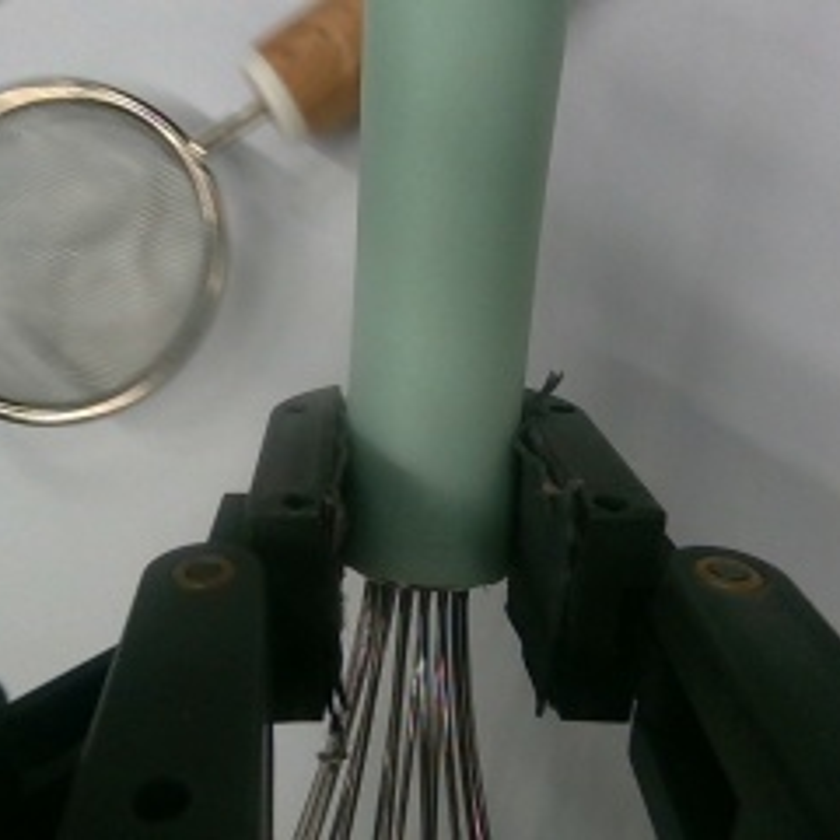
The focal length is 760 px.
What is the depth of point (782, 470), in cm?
13.9
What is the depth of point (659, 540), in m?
0.074
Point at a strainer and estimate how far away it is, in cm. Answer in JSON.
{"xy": [54, 260], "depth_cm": 18.3}
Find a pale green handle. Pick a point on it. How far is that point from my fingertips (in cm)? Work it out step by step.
Where the fingertips would meet: pixel (405, 463), depth ≈ 11.2 cm
Pale green handle: pixel (463, 68), depth ≈ 7.7 cm
Ahead = object depth − fingertip depth = 7.7 − 11.2 = -3.5 cm
Right of the fingertips ≈ 0.3 cm
Down from the fingertips ≈ -4.2 cm
Straight-line distance = √(ahead² + right² + down²) = √((-3.5)² + 0.3² + (-4.2)²) = 5.5 cm
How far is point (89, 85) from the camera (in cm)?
15.3
